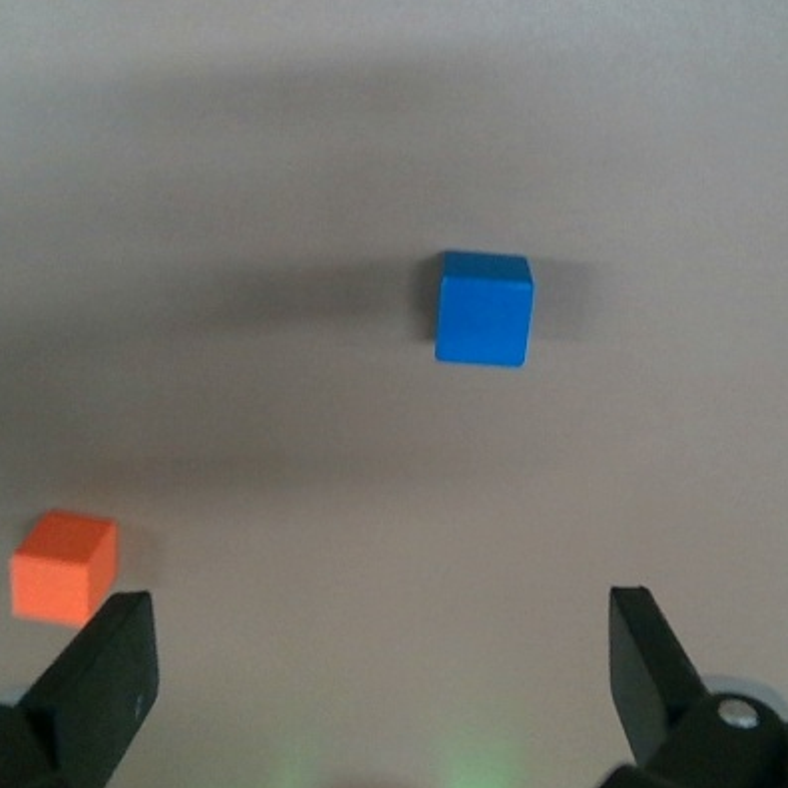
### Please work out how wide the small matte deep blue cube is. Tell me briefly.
Something like 49 millimetres.

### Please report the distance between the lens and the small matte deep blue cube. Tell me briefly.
That's 414 millimetres.

